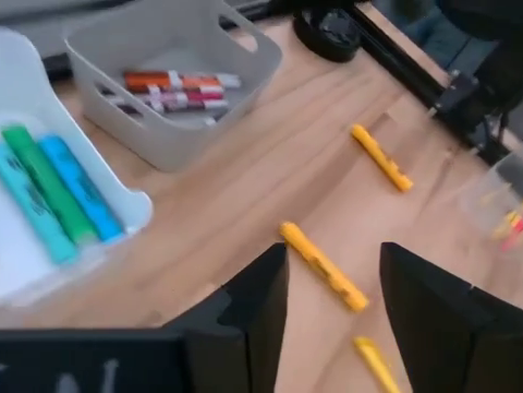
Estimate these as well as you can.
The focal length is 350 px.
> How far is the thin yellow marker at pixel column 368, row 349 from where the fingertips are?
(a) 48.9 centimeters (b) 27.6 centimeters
(b)
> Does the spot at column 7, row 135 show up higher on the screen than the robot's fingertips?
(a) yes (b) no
(a)
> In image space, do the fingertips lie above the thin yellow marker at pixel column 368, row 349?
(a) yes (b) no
(a)
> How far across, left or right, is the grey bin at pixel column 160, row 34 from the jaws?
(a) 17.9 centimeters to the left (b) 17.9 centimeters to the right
(a)
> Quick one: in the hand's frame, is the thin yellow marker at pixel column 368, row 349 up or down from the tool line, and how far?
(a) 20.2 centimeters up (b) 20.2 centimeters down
(b)
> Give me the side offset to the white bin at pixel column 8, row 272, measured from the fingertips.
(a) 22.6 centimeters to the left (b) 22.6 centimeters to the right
(a)
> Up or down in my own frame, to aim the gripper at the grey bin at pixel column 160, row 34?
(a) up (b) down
(a)
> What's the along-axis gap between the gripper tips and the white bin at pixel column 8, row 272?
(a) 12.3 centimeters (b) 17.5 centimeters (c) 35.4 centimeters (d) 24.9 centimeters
(a)
